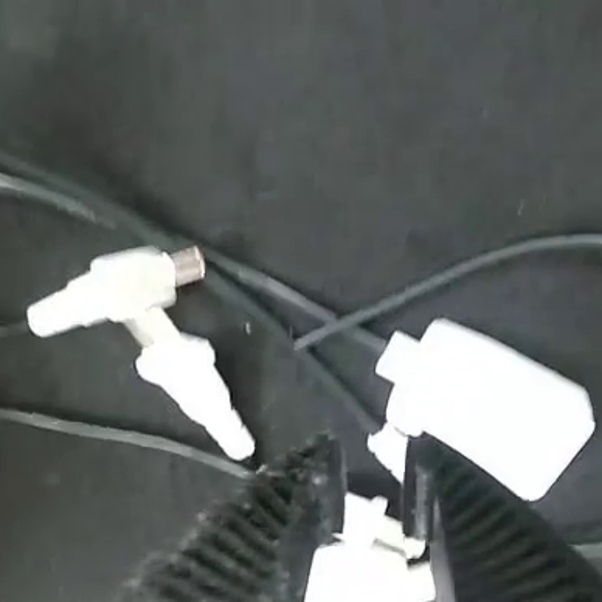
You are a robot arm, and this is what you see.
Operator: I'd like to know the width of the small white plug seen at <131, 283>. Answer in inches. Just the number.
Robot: 0.7
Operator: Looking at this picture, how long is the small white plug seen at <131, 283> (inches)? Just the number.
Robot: 1.8
